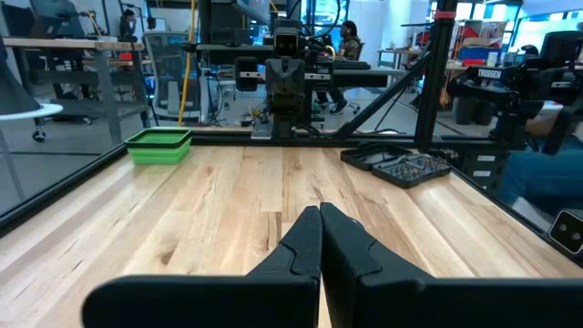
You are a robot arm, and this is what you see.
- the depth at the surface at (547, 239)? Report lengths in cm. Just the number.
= 40
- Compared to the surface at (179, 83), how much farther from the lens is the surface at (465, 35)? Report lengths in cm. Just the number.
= 180
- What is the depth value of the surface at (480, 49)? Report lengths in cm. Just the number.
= 417
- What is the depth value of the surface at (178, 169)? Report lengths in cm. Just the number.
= 61
